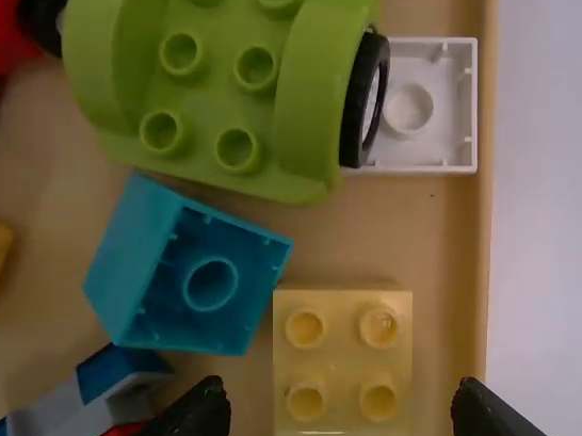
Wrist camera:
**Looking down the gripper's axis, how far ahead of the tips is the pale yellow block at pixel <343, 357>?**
0.5 centimeters

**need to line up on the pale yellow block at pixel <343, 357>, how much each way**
0.1 centimeters right, then 0.8 centimeters up

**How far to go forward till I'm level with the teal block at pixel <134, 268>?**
0.6 centimeters

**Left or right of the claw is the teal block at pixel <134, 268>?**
left

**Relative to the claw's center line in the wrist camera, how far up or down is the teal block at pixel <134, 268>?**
3.1 centimeters up

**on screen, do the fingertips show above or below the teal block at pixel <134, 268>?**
below

